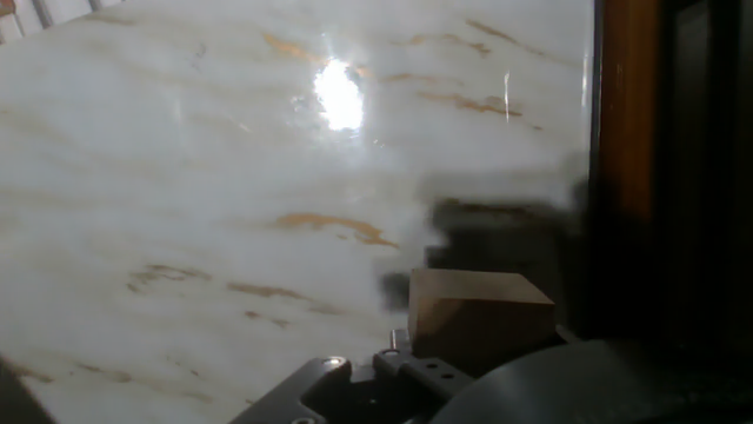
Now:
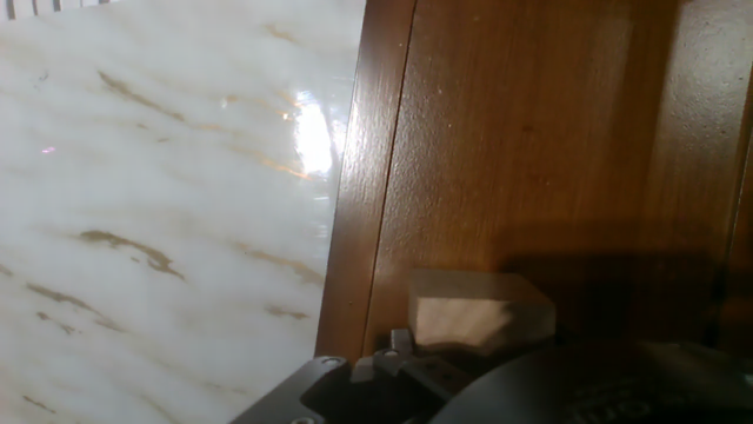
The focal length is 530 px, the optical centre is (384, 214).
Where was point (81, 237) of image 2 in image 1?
[279, 223]
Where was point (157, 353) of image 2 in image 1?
[380, 331]
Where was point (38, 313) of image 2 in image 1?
[246, 313]
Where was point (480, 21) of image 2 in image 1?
out of view
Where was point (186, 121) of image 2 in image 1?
[372, 75]
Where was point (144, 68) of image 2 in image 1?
[315, 22]
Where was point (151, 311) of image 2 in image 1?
[367, 288]
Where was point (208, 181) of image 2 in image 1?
[407, 138]
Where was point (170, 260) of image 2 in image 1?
[379, 231]
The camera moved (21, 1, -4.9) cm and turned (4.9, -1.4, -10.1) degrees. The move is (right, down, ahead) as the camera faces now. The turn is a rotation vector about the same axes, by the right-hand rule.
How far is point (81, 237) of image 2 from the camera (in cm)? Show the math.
Same point in image 1: (279, 223)
Lens distortion: small
Corrected for the turn = (279, 223) rotated by (-4.9, 1.4, 10.1) degrees = (288, 251)
Shift in x = 288 - 81 = 207 px
Pixels from centre = 288 - 384 = -96 px
Depth = (focal length · move right - pixels from centre · move ahead) / shift = (530 · 21 - (-96) · (-4.9)) / 207 = (11130 - 470.4) / 207 = 10659.6 / 207 = 51.5 cm
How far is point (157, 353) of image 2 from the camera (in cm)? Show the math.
Same point in image 1: (380, 331)
Lens distortion: small
Corrected for the turn = (380, 331) rotated by (-4.9, 1.4, 10.1) degrees = (368, 378)
Shift in x = 368 - 157 = 211 px
Pixels from centre = 368 - 384 = -16 px
Depth = (focal length · move right - pixels from centre · move ahead) / shift = (530 · 21 - (-16) · (-4.9)) / 211 = (11130 - 78.4) / 211 = 11051.6 / 211 = 52.4 cm
